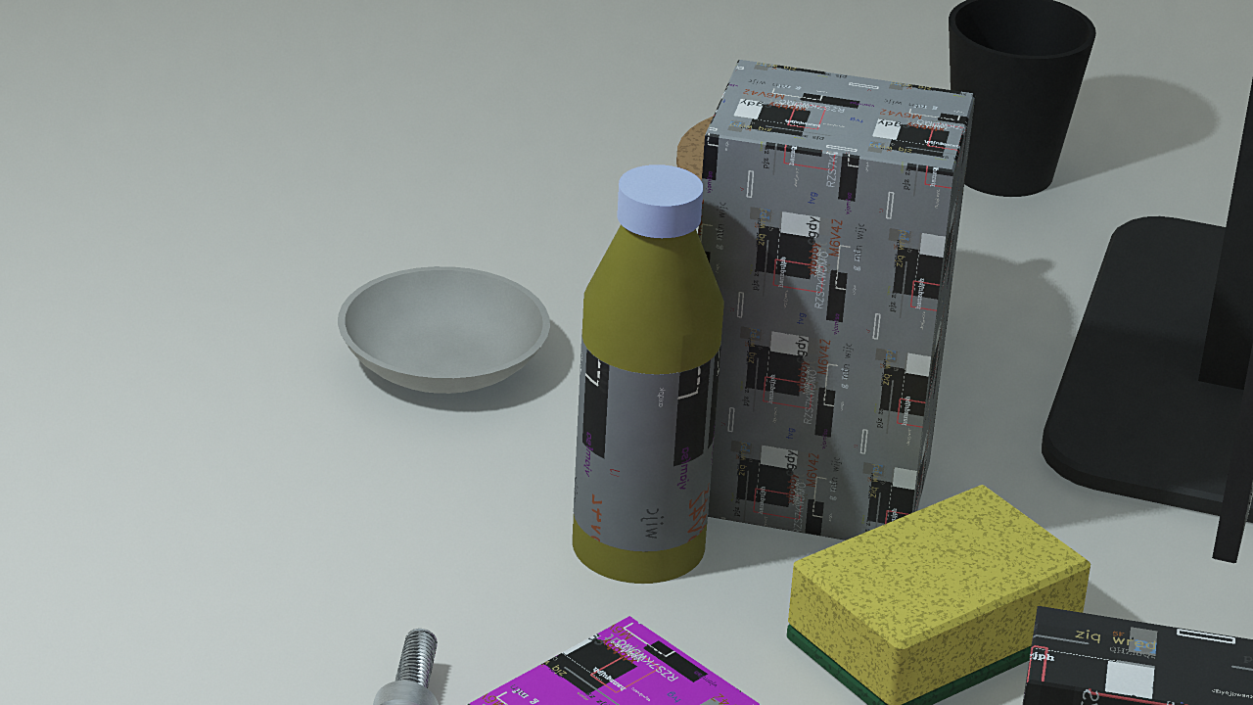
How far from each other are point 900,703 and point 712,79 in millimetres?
498

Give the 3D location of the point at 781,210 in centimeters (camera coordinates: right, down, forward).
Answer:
(5.6, -5.2, 107.8)

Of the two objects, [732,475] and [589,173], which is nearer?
[732,475]

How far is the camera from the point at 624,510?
43.36 inches

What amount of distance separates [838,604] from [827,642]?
0.020 m

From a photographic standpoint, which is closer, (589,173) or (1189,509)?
(1189,509)

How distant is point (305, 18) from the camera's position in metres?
1.509

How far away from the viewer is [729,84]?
1103 millimetres

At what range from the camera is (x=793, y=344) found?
43.57 inches

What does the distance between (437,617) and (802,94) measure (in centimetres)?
23.5

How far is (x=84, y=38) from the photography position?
1.478m

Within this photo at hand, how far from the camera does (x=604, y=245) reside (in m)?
1.330

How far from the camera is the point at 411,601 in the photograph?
3.616 ft

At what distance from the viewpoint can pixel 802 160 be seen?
41.97 inches

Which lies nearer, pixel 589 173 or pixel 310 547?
pixel 310 547

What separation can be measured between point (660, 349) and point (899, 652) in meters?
0.137

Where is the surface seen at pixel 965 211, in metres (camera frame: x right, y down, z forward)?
(0.156, -0.065, 1.372)
